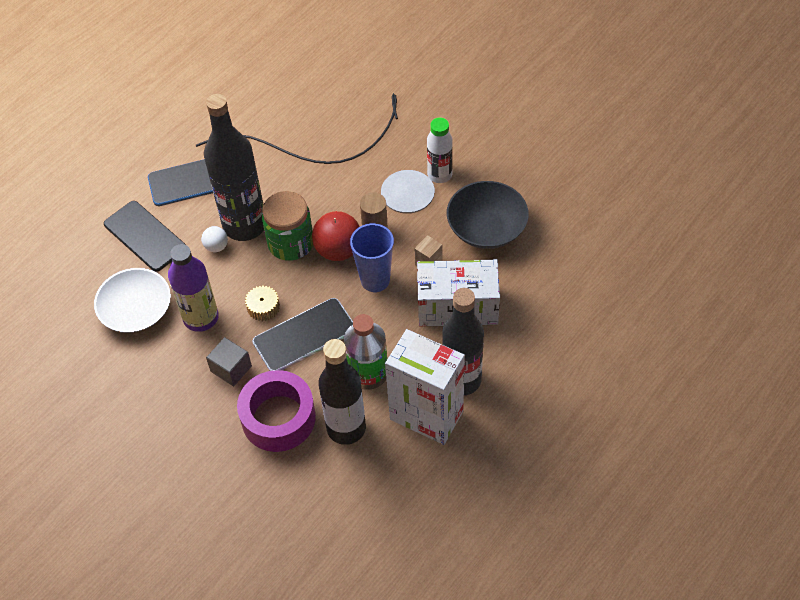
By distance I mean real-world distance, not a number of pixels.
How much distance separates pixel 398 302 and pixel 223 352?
0.965 feet

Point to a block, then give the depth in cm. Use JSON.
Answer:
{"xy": [229, 361], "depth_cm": 185.3}

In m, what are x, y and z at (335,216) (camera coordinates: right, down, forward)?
(-0.104, -0.135, 1.963)

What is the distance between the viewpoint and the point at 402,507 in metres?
1.76

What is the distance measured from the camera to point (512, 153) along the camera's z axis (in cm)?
211.8

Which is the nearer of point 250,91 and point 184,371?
point 184,371

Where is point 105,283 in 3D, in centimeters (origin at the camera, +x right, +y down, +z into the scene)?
(-47.5, -2.7, 196.2)

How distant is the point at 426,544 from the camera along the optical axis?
1.73 meters

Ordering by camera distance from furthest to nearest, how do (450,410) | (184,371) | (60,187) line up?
(60,187) → (184,371) → (450,410)

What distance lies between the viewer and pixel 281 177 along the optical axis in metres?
2.10

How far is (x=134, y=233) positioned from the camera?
80.27 inches

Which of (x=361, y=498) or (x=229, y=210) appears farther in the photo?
(x=229, y=210)

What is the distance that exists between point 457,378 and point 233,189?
19.24 inches

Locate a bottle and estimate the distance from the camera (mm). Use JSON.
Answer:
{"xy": [341, 396], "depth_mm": 1701}

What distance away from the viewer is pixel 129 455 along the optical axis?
182.3 cm

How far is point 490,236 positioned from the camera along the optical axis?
2017 millimetres

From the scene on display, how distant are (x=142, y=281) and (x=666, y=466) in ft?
2.88

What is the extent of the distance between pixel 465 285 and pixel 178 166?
0.58 m

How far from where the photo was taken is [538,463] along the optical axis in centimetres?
179.5
